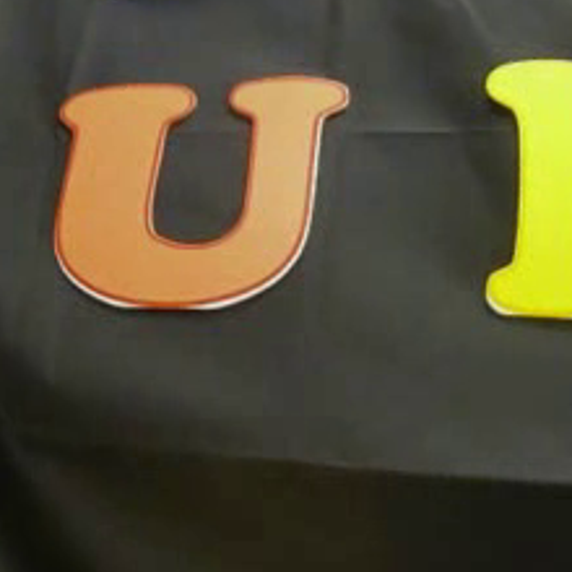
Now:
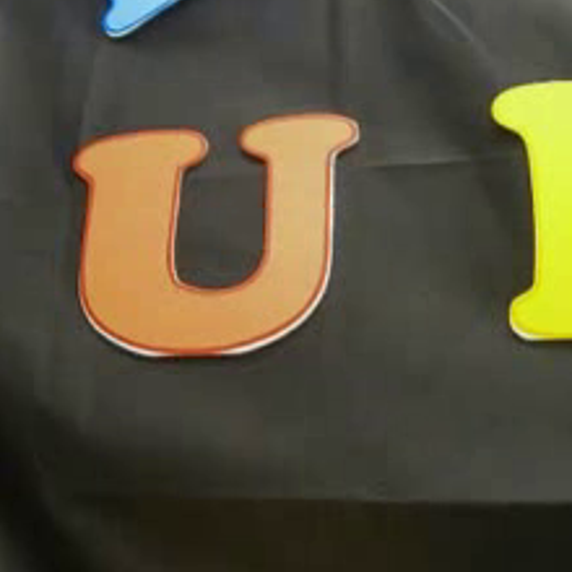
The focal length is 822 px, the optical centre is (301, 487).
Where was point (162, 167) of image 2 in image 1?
[149, 121]
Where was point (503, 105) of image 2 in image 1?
[498, 80]
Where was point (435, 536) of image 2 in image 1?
[394, 507]
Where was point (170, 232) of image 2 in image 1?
[151, 186]
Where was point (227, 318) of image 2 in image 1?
[201, 274]
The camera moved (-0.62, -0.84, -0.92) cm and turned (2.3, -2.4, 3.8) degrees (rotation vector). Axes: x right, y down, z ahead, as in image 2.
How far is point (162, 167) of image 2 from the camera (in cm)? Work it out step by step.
Same point in image 1: (149, 121)
Lens distortion: too large to triangulate
Depth ≈ 82.0 cm
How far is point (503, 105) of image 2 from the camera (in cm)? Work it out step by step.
Same point in image 1: (498, 80)
Lens distortion: too large to triangulate
Depth ≈ 72.3 cm
